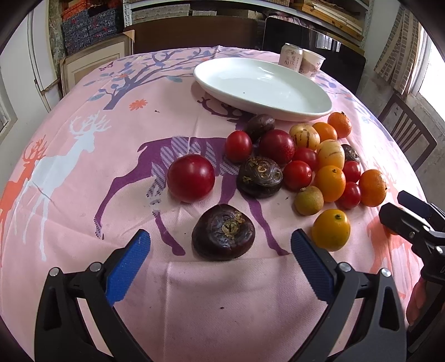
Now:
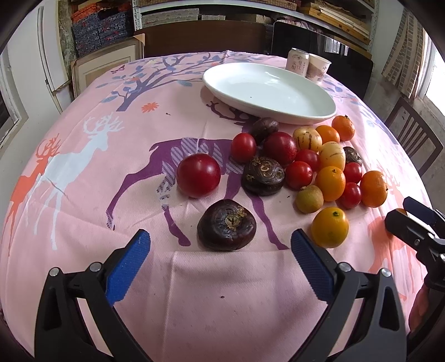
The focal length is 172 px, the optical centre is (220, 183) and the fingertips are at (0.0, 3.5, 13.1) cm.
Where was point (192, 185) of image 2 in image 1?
[184, 189]
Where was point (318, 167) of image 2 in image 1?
[317, 167]
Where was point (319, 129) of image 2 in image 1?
[316, 126]
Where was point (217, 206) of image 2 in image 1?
[212, 212]
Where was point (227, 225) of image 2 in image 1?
[224, 233]
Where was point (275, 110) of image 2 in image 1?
[270, 106]
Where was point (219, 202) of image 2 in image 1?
[215, 208]
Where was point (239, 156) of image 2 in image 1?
[234, 156]
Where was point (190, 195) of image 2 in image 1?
[183, 200]
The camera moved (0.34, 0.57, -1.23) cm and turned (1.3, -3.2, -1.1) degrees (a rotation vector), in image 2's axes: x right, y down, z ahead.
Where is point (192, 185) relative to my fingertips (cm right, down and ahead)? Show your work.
Same point in image 1: (184, 189)
Lens distortion: small
Corrected for the turn = (184, 189) rotated by (-1.3, 3.2, 1.1) degrees = (194, 192)
Shift in y = 192 − 185 = 7 px, too small to triangulate
Depth ≈ 14.4 cm
Right of the camera = (x − centre x) × depth / focal length = (192 − 220) × 14.4 / 172 = -2.3 cm
Down from the camera = (y − centre y) × depth / focal length = (185 − 183) × 14.4 / 172 = 0.2 cm
Offset = (right, down, depth) − fingertips = (-2.3, 0.2, 14.4) − (0.0, 3.5, 13.1) = (-2.3, -3.3, 1.3) cm
Is that point where the fingertips would close? no
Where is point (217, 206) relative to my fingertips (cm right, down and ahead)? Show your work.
Same point in image 1: (212, 212)
Lens distortion: small
Corrected for the turn = (212, 212) rotated by (-1.3, 3.2, 1.1) degrees = (221, 216)
Shift in y = 216 − 206 = 10 px
Pixels from centre = 216 − 183 = 33 px
Depth = (focal length × move down − pixels from centre × move ahead) / shift = (172 × 0.57 − 33 × (-1.23)) / 10 = (98.04 − (-40.59)) / 10 = 138.63 / 10 = 13.9 cm
Right of the camera = (x − centre x) × depth / focal length = (217 − 220) × 13.9 / 172 = -0.2 cm
Down from the camera = (y − centre y) × depth / focal length = (206 − 183) × 13.9 / 172 = 1.9 cm
Offset = (right, down, depth) − fingertips = (-0.2, 1.9, 13.9) − (0.0, 3.5, 13.1) = (-0.2, -1.6, 0.8) cm
Is that point where the fingertips would close? maybe
